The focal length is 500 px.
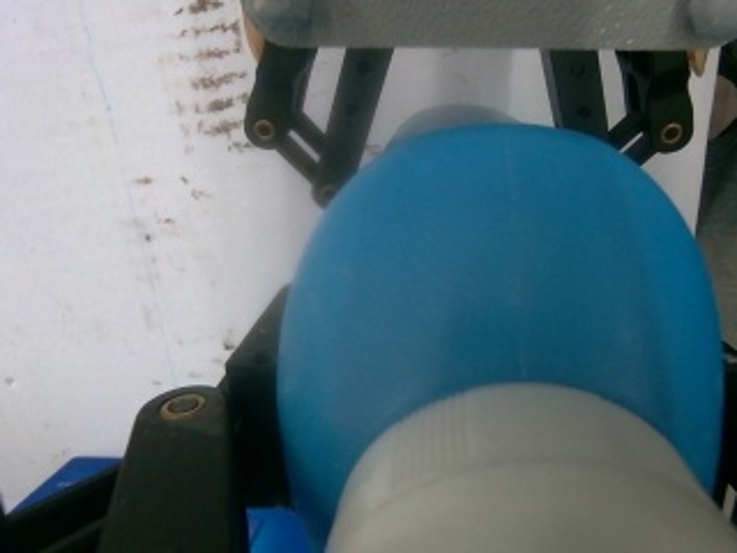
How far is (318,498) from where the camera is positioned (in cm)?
7.3

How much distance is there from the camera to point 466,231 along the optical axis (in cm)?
6.8

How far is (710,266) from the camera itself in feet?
1.15

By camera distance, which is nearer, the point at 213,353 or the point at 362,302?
the point at 362,302

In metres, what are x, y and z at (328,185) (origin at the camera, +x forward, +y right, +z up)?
(0.134, -0.010, 0.024)

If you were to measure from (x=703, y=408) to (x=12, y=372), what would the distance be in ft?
1.27

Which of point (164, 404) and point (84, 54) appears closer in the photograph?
point (164, 404)

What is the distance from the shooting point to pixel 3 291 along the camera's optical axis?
31.9cm

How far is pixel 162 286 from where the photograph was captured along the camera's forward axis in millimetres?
299

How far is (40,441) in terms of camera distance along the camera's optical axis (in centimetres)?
35.5

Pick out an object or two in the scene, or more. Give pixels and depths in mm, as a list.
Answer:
- pale grey cap (526,485): 44 mm

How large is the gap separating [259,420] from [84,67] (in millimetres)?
256

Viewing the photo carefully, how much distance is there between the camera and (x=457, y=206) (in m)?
0.07

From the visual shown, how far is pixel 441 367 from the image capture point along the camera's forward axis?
0.212 feet

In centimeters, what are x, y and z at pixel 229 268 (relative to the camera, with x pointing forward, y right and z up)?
(28.9, -7.7, 0.5)

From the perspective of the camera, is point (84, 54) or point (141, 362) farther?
point (141, 362)
